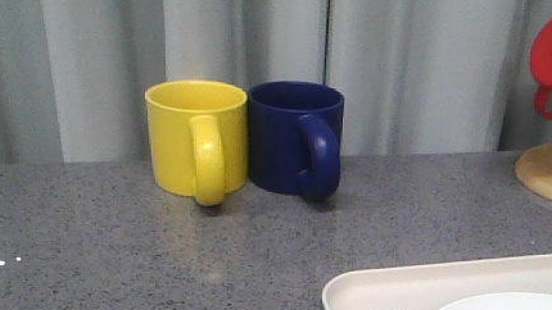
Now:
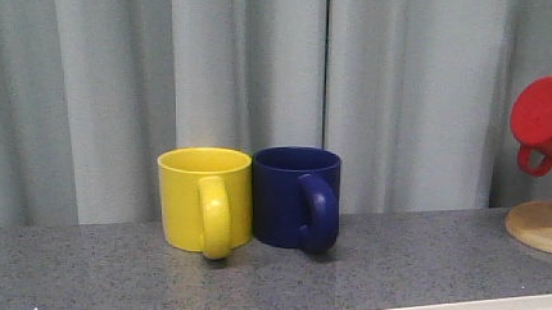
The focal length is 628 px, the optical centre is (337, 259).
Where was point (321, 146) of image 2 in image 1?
[322, 81]
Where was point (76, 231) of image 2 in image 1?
[61, 170]
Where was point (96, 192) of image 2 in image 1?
[81, 128]
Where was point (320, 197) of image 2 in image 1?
[321, 141]
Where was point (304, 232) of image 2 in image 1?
[304, 177]
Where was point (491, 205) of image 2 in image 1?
[500, 148]
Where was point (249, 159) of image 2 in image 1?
[245, 95]
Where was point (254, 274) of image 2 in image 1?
[250, 223]
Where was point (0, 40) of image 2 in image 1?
out of view
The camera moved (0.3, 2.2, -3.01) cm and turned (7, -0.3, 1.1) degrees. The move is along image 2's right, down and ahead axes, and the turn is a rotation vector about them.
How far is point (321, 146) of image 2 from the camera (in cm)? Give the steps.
Same point in image 1: (322, 81)
Lens distortion: small
Without the rotation = (322, 81) rotated by (-7, 0.3, -1.1) degrees = (323, 162)
Disparity in y = 162 - 146 = 16 px
Pixels from centre = 162 - 259 = -97 px
Depth = (focal length * move down - pixels from centre * move ahead) / disparity = (628 * 2.2 - (-97) * (-3.01)) / 16 = (1381.6 - 291.97) / 16 = 1089.63 / 16 = 68.1 cm
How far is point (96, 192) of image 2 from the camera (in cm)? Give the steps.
Same point in image 1: (81, 128)
Lens distortion: small
Without the rotation = (81, 128) rotated by (-7, 0.3, -1.1) degrees = (87, 211)
Disparity in y = 211 - 192 = 19 px
Pixels from centre = 211 - 259 = -48 px
Depth = (focal length * move down - pixels from centre * move ahead) / disparity = (628 * 2.2 - (-48) * (-3.01)) / 19 = (1381.6 - 144.48) / 19 = 1237.12 / 19 = 65.1 cm
